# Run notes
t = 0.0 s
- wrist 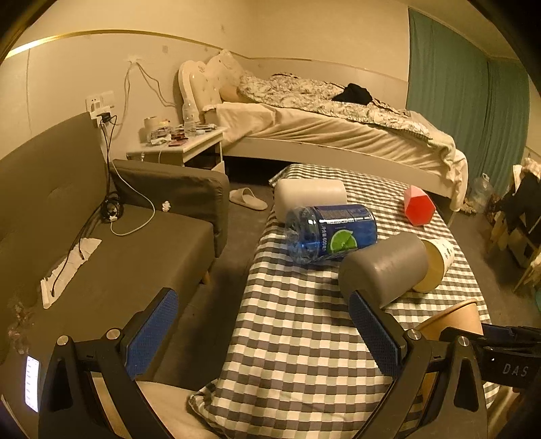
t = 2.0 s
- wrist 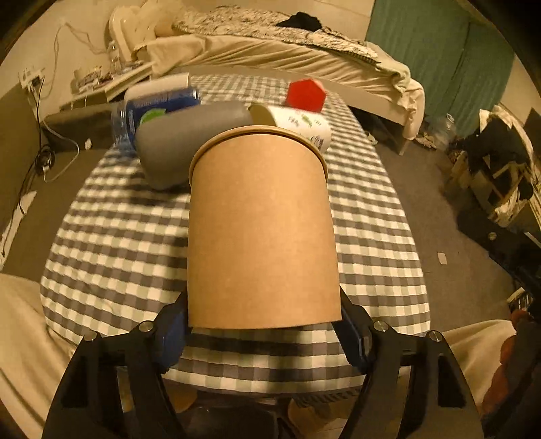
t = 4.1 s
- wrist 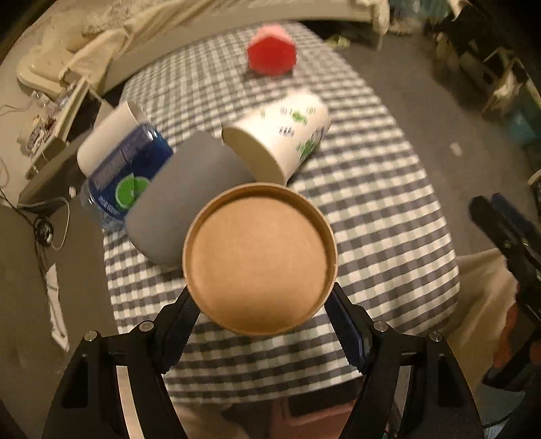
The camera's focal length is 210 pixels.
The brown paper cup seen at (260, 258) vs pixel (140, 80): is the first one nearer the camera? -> yes
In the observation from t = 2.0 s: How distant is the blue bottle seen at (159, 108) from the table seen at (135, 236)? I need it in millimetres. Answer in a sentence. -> It comes to 144 millimeters.
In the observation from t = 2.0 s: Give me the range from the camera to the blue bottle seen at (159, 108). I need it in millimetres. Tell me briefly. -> Somewhere near 181 millimeters.
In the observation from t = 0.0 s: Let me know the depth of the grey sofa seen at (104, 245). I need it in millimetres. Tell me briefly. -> About 554 millimeters.
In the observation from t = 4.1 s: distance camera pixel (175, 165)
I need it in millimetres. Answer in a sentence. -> It's 137 millimeters away.
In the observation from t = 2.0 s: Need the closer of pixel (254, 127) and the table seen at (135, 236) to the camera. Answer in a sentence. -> Pixel (254, 127) is in front.
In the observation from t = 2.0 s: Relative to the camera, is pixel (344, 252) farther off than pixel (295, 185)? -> yes
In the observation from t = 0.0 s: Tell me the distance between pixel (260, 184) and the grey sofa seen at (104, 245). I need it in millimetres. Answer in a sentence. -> My estimate is 1164 millimeters.
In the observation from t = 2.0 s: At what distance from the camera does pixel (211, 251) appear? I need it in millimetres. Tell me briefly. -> Somewhere near 81 millimeters.
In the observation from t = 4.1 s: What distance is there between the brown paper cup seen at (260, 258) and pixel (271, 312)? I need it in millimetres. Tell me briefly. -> Best guess: 24 millimeters.
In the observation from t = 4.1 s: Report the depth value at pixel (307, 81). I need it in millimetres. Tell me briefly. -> 219 millimeters.
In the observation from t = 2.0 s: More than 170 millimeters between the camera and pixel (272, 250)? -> no
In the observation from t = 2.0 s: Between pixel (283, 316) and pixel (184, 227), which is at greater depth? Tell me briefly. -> pixel (184, 227)
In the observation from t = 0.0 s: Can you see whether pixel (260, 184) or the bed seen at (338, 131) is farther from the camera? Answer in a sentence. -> Pixel (260, 184) is deeper.
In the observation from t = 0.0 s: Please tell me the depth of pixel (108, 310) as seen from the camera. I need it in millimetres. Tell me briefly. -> 382 millimeters or so.
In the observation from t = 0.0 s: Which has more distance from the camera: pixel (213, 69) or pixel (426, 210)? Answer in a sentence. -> That's pixel (213, 69).
